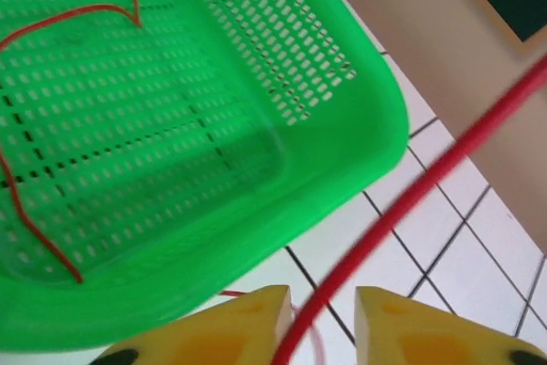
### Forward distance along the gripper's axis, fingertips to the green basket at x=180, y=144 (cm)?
Approximately 17.9 centimetres.

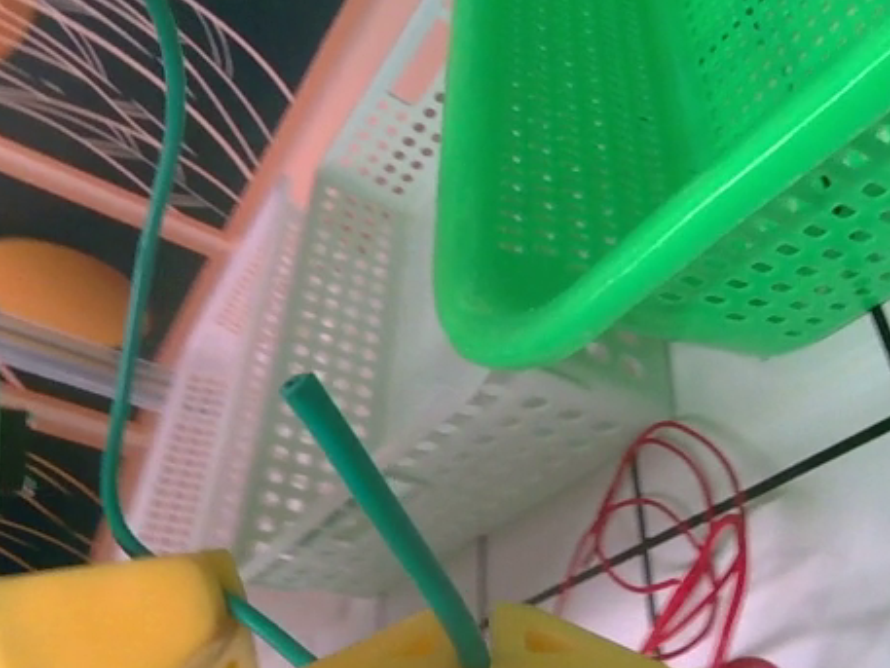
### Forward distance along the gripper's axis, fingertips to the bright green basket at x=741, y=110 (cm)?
Approximately 23.6 centimetres.

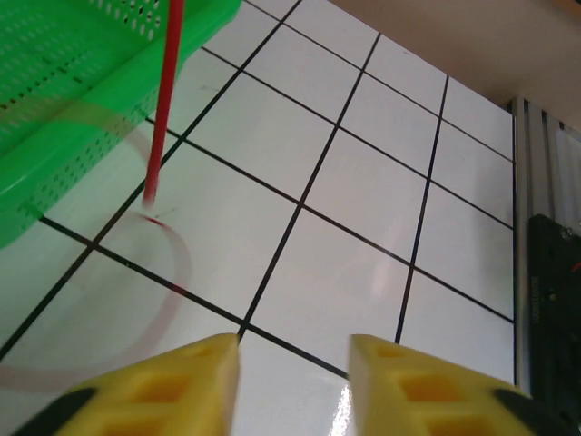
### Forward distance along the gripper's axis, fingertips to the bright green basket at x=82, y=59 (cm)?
Approximately 21.5 centimetres.

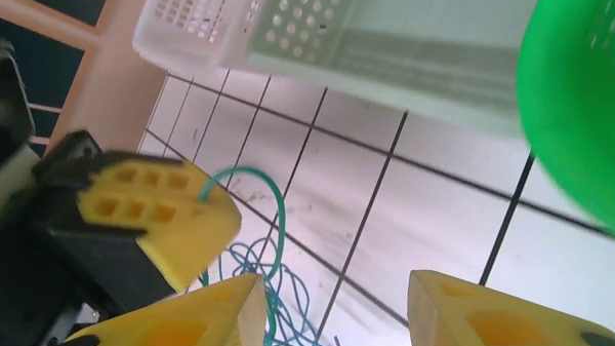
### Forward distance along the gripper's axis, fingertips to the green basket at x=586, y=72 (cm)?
Approximately 8.3 centimetres.

